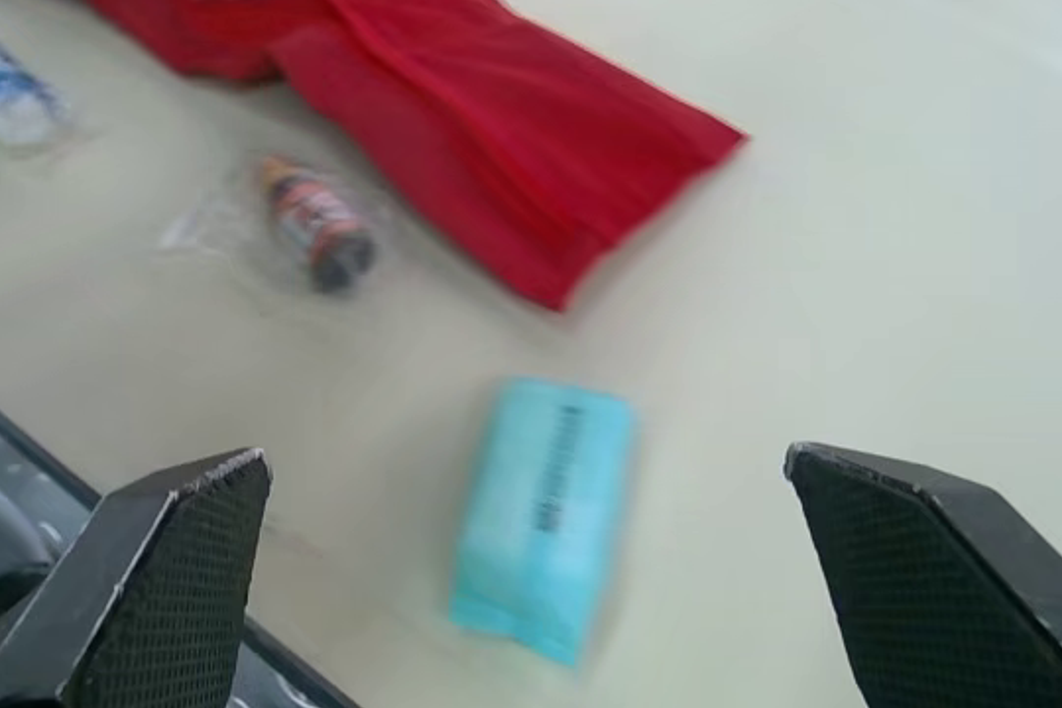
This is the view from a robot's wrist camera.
Prompt: how long is the small teal packet at x=537, y=539
Response: roughly 83 mm

Prompt: Tell me if the small teal packet at x=537, y=539 is wider than 20 mm.
Response: yes

Prompt: Estimate the distance between the camera and the small teal packet at x=537, y=539.
Response: roughly 221 mm

